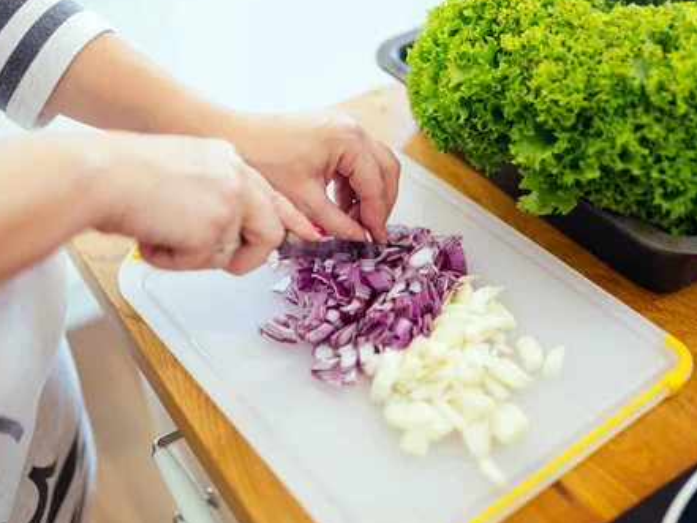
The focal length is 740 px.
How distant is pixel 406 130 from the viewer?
973mm

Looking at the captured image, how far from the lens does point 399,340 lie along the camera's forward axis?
0.69m

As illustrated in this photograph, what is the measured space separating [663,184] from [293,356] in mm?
369

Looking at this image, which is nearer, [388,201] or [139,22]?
[388,201]

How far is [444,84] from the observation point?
2.52ft

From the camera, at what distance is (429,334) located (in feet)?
2.32

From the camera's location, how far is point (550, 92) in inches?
26.2

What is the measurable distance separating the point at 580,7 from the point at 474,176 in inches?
10.1

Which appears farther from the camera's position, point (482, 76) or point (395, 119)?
point (395, 119)

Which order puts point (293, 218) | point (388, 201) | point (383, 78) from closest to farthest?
point (293, 218), point (388, 201), point (383, 78)

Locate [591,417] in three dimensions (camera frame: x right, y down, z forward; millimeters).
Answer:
(209, 135, 651)

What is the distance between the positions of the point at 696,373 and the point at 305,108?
1328 mm

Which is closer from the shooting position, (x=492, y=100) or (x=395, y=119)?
(x=492, y=100)

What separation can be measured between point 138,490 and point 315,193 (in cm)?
107

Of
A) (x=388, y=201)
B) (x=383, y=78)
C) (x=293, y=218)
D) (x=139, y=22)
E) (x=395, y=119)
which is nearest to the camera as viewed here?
(x=293, y=218)

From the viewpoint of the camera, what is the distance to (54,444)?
80 cm

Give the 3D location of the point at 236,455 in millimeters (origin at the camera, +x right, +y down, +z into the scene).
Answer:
(-97, 167, 644)

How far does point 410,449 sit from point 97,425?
1.23 metres

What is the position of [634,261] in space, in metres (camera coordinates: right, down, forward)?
(0.28, 0.00, 0.74)

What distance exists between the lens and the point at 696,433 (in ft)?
2.09

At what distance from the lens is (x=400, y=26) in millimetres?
1922

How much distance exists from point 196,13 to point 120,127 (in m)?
0.95

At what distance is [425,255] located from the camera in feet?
2.46
